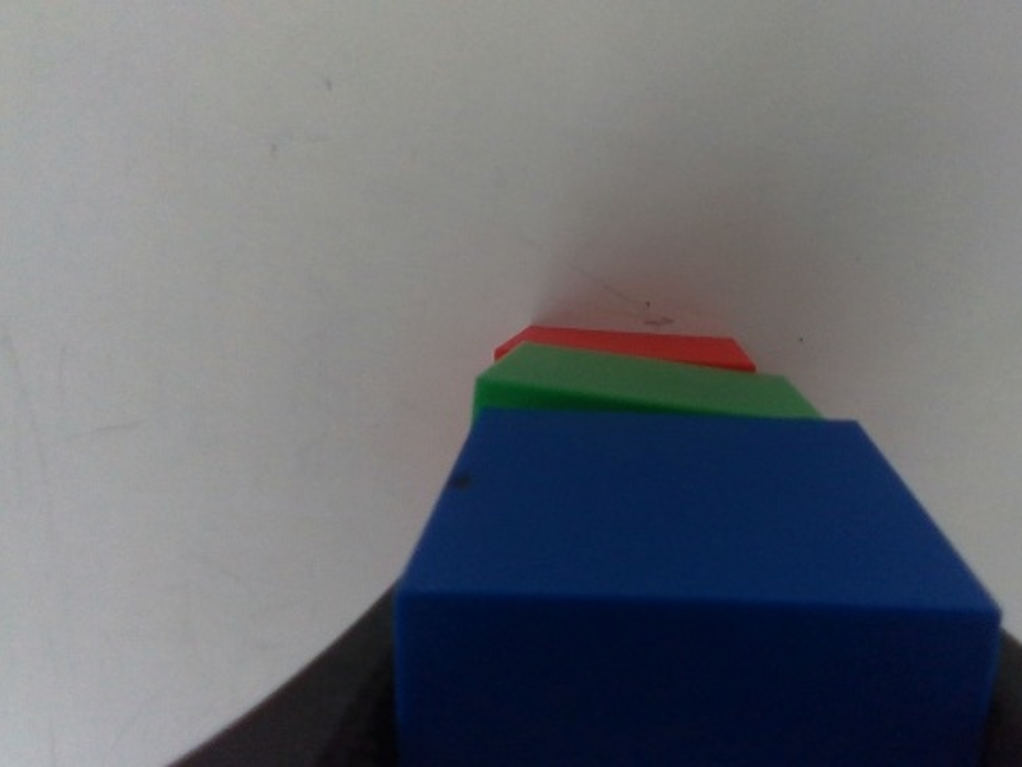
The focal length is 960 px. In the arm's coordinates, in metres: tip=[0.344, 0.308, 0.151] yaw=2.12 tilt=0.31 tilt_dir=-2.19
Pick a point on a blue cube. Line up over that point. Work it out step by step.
Blue cube: pixel (688, 597)
Going straight down, the gripper lands at: (665, 638)
Offset right in the image: about 0.004 m
Offset up in the image: about 0.014 m
Image right, in the arm's axes = (cos(yaw), sin(yaw)) = (cos(2.12), sin(2.12)) = (-0.522, 0.853)
Image up, in the arm's axes = (-sin(yaw), cos(yaw)) = (-0.853, -0.522)
Move = offset right * image right + offset up * image up = 0.004 * (-0.522, 0.853) + 0.014 * (-0.853, -0.522) = (-0.014, -0.004) m
New position = tip + move = (0.344, 0.308) + (-0.014, -0.004) = (0.330, 0.304) m
Length of the move = sqrt((-0.014)^2 + (-0.004)^2) = 0.015 m
Lined up already (within 0.02 m)? 0.015 < 0.02, so yes
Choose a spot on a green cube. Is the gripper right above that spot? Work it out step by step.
Green cube: pixel (644, 388)
Going straight down, the gripper lands at: (665, 638)
Offset right in the image: about -0.007 m
Offset up in the image: about 0.027 m
Image right, in the arm's axes = (cos(yaw), sin(yaw)) = (cos(2.12), sin(2.12)) = (-0.522, 0.853)
Image up, in the arm's axes = (-sin(yaw), cos(yaw)) = (-0.853, -0.522)
Move = offset right * image right + offset up * image up = -0.007 * (-0.522, 0.853) + 0.027 * (-0.853, -0.522) = (-0.019, -0.020) m
New position = tip + move = (0.344, 0.308) + (-0.019, -0.020) = (0.325, 0.288) m
Length of the move = sqrt((-0.019)^2 + (-0.020)^2) = 0.028 m
Lined up (within 0.02 m)? 0.028 >= 0.02, so no
